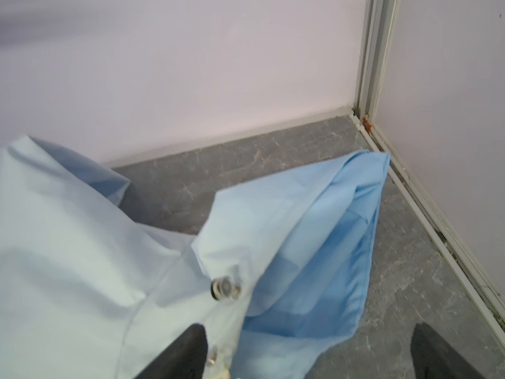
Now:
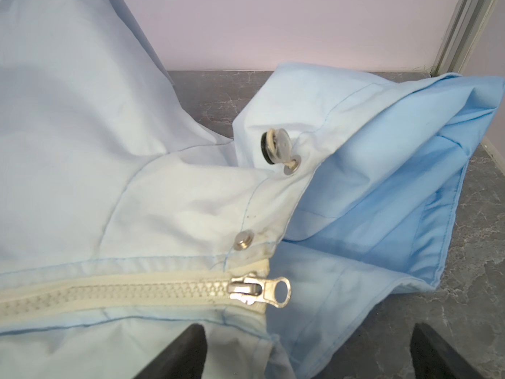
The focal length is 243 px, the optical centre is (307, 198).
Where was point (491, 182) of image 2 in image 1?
[399, 217]
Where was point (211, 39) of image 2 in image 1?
[156, 131]
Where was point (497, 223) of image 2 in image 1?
[403, 254]
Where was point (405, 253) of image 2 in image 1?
[338, 302]
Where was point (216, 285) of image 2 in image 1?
out of view
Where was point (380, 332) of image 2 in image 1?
[326, 368]
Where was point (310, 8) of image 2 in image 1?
[237, 91]
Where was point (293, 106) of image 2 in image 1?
[232, 233]
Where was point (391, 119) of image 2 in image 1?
[303, 225]
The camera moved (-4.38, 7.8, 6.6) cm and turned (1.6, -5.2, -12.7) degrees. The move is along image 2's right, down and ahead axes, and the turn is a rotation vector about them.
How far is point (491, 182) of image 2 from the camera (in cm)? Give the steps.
Match in image 1: (399, 217)
Lens distortion: small
With the camera's turn undone = (399, 217) rotated by (-1.6, 5.2, 12.7) degrees = (418, 248)
Shift in x = 418 - 491 = -73 px
Pixels from centre = 418 - 307 = 111 px
Depth = (focal length * move right - pixels from centre * move ahead) / shift = (243 * (-4.38) - 111 * 6.6) / (-73) = (-1064.34 - 732.6) / (-73) = -1796.94 / (-73) = 24.6 cm
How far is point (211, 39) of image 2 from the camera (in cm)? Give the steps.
Match in image 1: (156, 131)
Lens distortion: small, but non-square pixels can throw off triangulation
Depth: about 35.7 cm
